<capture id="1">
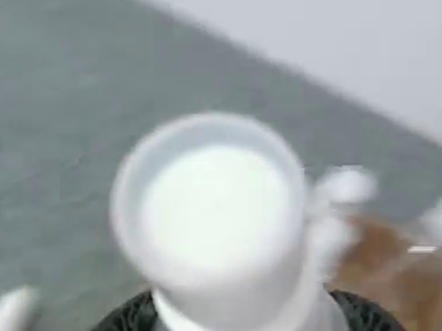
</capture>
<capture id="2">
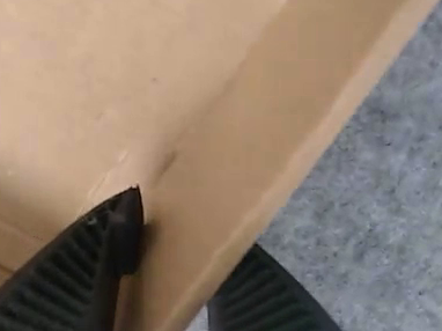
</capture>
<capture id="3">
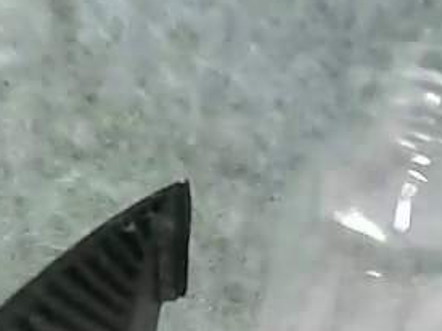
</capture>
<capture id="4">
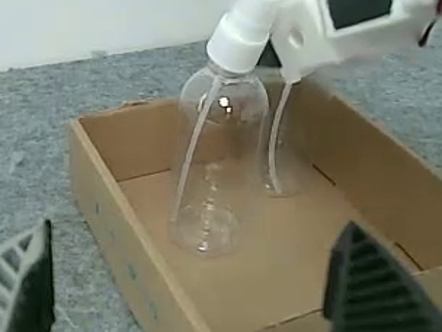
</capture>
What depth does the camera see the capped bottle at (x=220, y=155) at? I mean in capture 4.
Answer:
Approx. 12.9 inches.
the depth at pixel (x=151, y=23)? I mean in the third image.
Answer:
Approx. 5.3 inches.
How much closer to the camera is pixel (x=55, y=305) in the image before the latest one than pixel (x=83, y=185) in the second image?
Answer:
1.6 inches.
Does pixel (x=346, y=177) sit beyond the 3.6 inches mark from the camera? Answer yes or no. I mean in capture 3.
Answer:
Yes.
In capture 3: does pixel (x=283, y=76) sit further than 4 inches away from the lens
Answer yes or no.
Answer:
Yes.
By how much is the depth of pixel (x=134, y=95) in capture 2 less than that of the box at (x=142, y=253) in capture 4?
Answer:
5.4 inches.
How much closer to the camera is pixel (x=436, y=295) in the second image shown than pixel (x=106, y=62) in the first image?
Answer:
13.8 inches.
